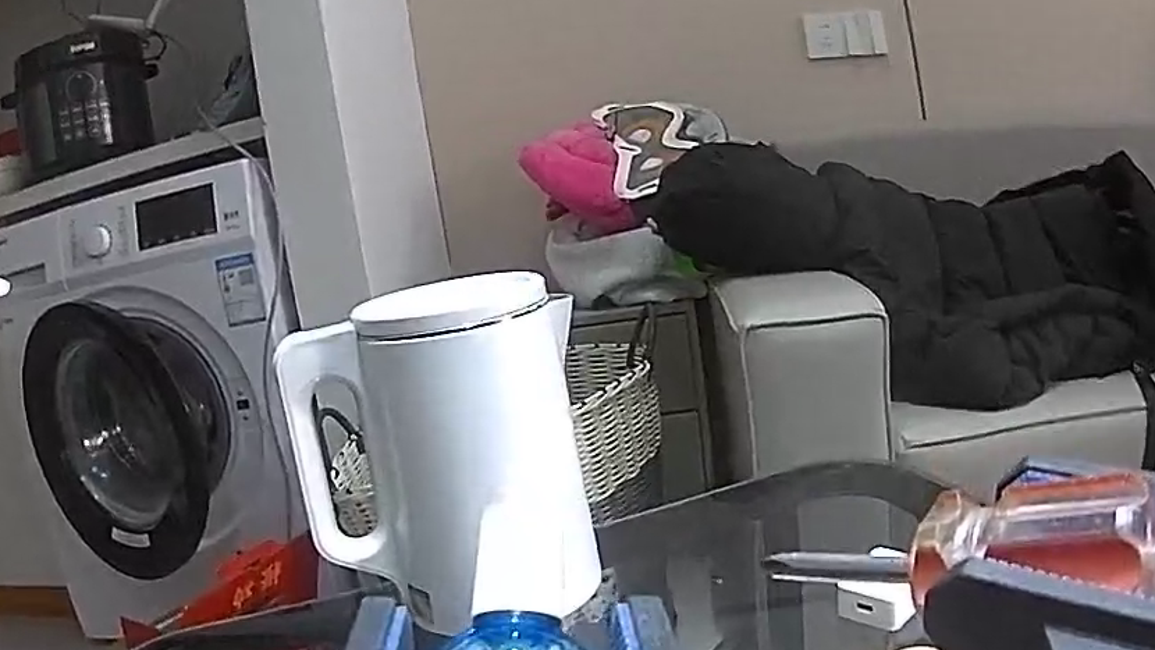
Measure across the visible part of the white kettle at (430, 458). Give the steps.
Actual span ≈ 18.4 cm
Opposite edges: (299, 479), (571, 437)
Span in the image = sqrt((571 - 299)^2 + (479 - 437)^2) = 275 px
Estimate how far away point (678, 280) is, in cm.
137.6
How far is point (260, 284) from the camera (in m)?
1.27
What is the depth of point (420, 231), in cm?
160.5
